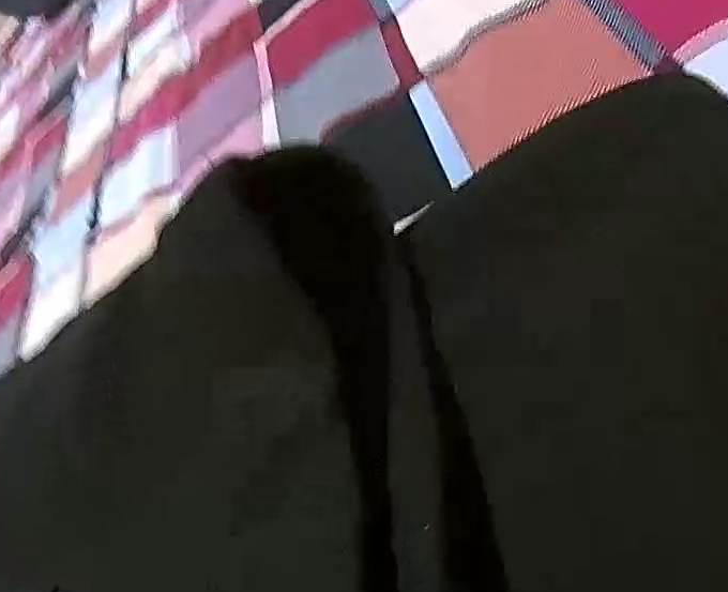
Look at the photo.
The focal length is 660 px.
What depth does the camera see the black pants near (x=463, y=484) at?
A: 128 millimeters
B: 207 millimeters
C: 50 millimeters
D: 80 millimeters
A
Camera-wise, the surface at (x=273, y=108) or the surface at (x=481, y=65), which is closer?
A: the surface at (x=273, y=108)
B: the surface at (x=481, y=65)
B
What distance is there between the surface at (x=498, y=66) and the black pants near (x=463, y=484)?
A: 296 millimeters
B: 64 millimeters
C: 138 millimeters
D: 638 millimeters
C
